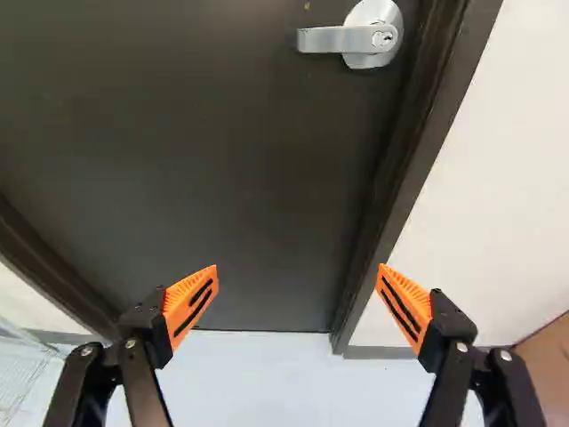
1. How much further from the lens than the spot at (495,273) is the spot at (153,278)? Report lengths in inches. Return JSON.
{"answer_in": 5.8}
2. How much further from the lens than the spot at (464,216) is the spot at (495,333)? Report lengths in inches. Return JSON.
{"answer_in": 12.1}
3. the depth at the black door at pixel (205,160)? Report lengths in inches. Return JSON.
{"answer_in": 16.4}
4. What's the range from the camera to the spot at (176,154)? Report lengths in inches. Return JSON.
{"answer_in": 16.0}
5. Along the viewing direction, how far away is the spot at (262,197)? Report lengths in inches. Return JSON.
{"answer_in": 18.6}
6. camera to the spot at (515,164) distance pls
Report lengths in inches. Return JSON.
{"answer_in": 14.5}
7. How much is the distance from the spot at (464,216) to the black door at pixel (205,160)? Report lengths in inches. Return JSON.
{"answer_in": 21.4}
